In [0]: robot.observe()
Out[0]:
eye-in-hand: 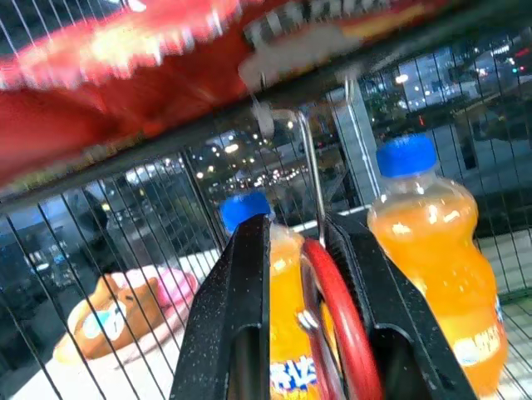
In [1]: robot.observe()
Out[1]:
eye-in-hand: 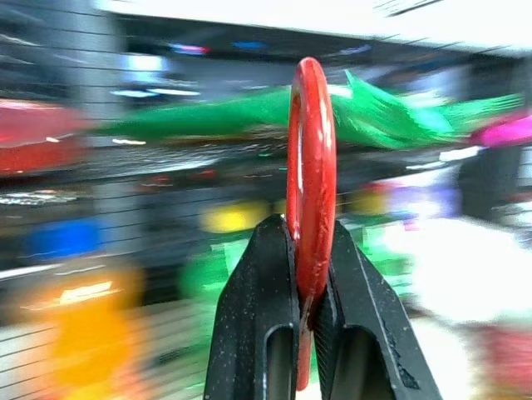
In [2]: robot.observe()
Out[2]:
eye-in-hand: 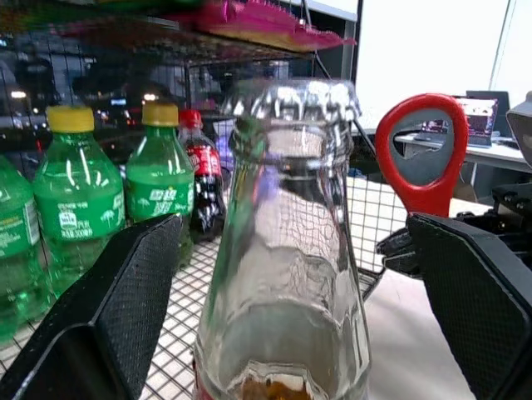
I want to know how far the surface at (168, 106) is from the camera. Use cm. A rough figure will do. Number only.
29
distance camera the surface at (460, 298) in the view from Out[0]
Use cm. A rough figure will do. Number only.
16
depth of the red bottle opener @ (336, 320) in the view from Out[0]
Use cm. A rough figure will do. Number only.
6
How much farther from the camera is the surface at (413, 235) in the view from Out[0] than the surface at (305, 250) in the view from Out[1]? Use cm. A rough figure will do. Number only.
10
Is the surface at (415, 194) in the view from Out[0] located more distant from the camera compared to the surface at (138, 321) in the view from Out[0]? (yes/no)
No
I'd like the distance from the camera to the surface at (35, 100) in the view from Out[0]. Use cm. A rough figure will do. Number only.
5
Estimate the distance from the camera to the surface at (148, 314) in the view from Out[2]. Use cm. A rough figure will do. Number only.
8
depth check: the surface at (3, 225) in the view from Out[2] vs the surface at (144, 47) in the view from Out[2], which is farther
surface at (144, 47) in the view from Out[2]
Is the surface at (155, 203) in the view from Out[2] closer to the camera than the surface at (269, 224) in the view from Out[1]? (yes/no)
No
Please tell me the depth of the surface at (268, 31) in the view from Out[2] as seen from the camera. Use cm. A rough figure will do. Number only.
21
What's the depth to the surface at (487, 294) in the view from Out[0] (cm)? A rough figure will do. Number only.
16
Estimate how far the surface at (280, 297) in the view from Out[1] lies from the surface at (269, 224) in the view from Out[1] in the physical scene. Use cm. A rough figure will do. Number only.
2
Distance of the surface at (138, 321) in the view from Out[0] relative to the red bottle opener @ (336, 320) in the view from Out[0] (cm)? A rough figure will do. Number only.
39
